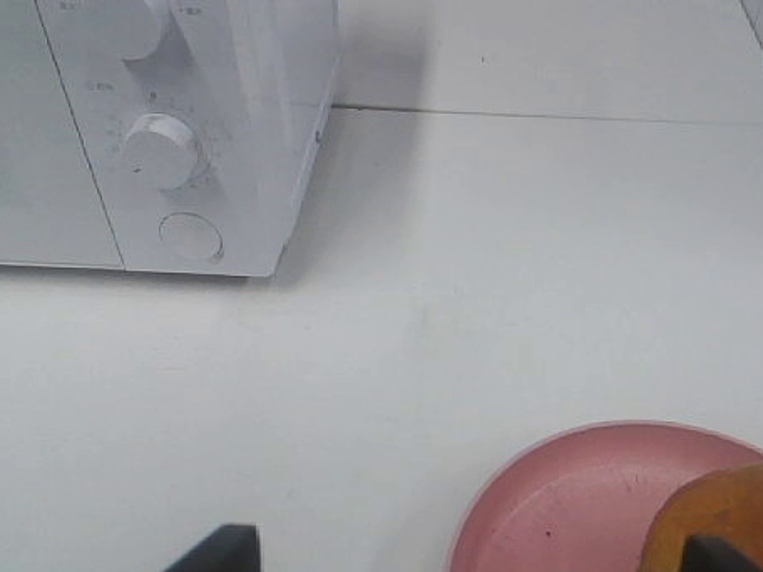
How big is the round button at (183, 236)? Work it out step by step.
Actual size ≈ 3.5 cm
Edge pixels: (161, 236), (220, 236)
Size in pixels = 220 - 161 = 59 px
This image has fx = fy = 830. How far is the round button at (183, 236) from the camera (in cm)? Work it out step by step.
Depth = focal length × actual size / size in pixels = 830 × 3.5 / 59 = 49.2 cm
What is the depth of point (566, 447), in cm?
41.3
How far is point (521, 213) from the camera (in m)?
0.601
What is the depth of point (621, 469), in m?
0.419
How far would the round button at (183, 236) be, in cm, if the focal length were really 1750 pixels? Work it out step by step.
Depth = focal length × actual size / size in pixels = 1750 × 3.5 / 59 = 103.8 cm
